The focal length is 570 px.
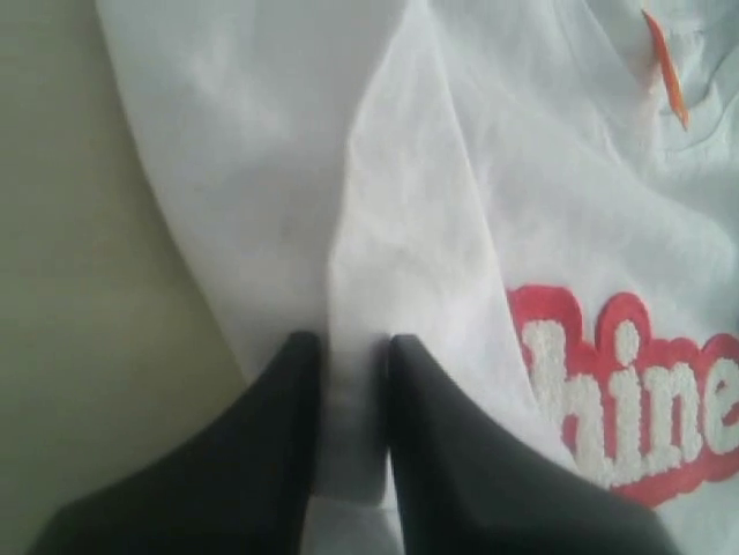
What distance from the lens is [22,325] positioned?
4.16 inches

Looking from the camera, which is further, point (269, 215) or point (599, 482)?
point (599, 482)

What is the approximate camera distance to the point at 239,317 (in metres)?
0.127

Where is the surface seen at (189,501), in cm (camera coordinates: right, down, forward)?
(-2.0, 2.8, 6.4)

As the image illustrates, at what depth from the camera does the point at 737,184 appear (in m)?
0.274

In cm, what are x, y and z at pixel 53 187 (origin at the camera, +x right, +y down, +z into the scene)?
(-6.0, -1.2, 11.0)

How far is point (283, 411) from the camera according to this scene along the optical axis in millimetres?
87

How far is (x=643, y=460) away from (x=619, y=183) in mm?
107

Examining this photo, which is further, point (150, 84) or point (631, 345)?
point (631, 345)

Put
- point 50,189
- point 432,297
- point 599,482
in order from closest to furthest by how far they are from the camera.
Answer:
point 50,189, point 432,297, point 599,482

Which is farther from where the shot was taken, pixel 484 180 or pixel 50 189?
pixel 484 180

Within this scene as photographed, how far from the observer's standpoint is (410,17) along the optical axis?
0.518 feet

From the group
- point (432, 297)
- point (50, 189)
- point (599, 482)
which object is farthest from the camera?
point (599, 482)

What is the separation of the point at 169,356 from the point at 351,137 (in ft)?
0.220

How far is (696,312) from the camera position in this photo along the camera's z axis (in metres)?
0.249

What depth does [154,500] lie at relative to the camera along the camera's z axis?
64mm

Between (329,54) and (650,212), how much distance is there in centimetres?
15.3

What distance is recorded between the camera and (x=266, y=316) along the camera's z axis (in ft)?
0.423

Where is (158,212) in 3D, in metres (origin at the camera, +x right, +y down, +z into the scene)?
(-0.044, -0.008, 0.120)

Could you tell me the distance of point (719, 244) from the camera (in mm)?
253

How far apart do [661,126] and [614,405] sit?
0.377ft

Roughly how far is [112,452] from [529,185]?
0.141 m

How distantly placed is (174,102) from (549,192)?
0.126m
